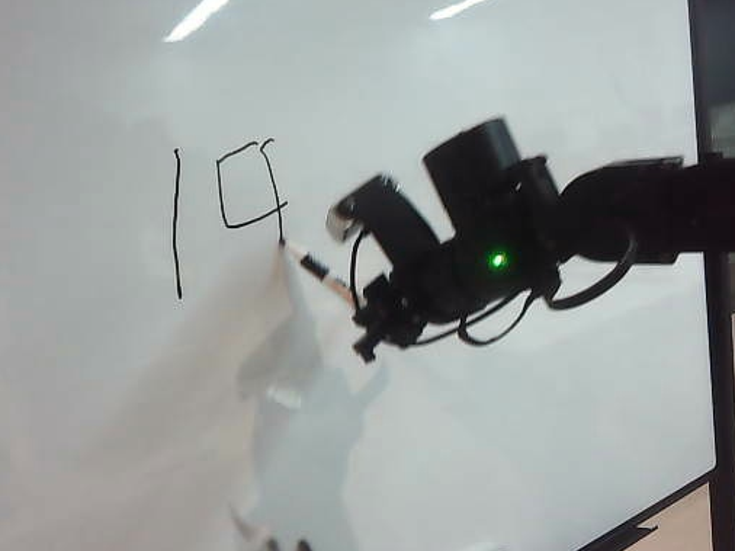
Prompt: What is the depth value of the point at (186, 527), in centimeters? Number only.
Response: 58.7

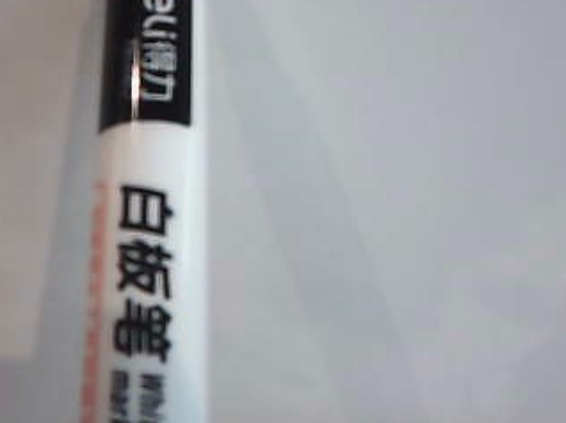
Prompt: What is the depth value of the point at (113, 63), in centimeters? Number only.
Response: 10.9

